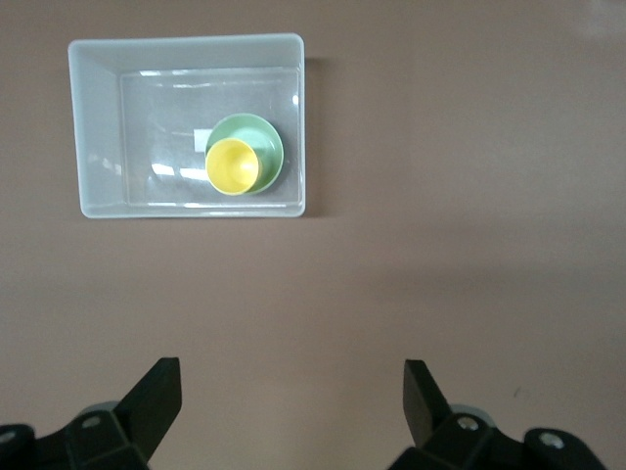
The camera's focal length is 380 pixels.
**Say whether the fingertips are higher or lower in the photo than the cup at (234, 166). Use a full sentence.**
The fingertips are lower in the photo.

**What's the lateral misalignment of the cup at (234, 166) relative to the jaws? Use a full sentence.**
Lining my fingers up with the cup at (234, 166) takes a sideways move of 11.0 cm to the left.

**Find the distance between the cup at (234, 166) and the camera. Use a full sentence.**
Looking through the camera, the cup at (234, 166) is about 55.2 cm away.

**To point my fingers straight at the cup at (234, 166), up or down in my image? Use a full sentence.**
Seen from the hand camera, aiming at the cup at (234, 166) calls for a shift up.

